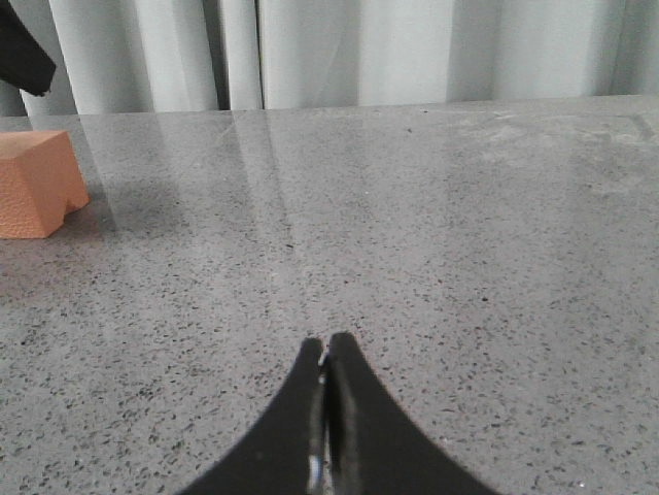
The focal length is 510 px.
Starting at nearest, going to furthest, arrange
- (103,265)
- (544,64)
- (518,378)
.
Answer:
(518,378) → (103,265) → (544,64)

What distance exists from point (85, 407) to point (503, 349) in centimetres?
18.3

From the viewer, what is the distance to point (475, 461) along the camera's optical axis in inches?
7.10

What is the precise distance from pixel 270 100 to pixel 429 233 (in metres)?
0.384

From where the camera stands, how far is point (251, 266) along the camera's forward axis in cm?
30.8

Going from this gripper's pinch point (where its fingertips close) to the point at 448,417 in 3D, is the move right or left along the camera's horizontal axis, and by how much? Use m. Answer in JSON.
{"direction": "right", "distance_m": 0.045}

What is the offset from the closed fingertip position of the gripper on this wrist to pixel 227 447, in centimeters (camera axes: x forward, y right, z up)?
(7.6, -4.0, -4.8)

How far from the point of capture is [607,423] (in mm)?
191

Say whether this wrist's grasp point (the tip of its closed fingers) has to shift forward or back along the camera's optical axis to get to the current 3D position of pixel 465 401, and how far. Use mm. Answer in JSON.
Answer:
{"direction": "forward", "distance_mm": 88}

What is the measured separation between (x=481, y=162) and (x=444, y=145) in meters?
0.054

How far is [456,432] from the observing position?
19.2 centimetres

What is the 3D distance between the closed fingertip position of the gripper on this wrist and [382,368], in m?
0.113

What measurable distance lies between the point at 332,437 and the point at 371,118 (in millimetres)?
525

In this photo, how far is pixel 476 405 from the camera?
0.664 feet

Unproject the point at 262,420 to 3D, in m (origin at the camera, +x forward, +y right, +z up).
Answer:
(0.079, -0.010, -0.029)

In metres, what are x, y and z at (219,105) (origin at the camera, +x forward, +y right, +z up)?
(0.679, -0.142, 0.173)

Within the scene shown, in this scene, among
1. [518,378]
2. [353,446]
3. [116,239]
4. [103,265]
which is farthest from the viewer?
[116,239]

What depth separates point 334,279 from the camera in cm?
29.0

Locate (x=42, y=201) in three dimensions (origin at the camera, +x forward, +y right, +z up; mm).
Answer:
(354, -196, 23)

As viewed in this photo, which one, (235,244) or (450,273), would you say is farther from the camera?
(235,244)

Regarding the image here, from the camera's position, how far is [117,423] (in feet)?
0.678

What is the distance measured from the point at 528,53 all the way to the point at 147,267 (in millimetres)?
510

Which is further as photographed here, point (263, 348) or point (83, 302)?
point (83, 302)

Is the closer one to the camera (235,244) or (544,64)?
(235,244)

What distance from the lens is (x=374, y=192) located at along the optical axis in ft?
1.304

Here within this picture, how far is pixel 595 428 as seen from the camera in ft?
0.621

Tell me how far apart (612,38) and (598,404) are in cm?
53.6
